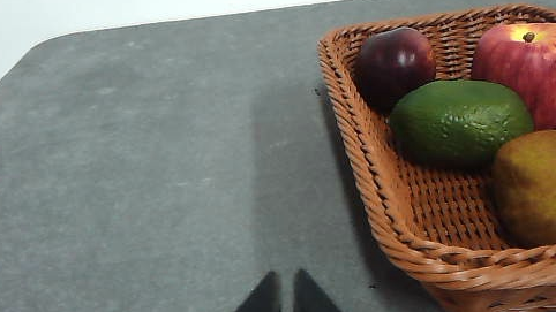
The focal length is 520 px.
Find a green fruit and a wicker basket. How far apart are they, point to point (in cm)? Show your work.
Green fruit: pixel (449, 124), depth ≈ 30.7 cm
Wicker basket: pixel (431, 217), depth ≈ 30.0 cm
Gap in the image plane ≈ 5.5 cm
Depth gap = 30.7 - 30.0 = 0.7 cm
Total distance = √(gap in the image plane² + depth gap²) = √(5.5² + 0.7²) = 5.5 cm
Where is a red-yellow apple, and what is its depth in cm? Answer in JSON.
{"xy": [536, 59], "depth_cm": 32.6}
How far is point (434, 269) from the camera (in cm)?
20.1
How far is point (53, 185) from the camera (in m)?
0.389
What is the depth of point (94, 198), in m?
0.369
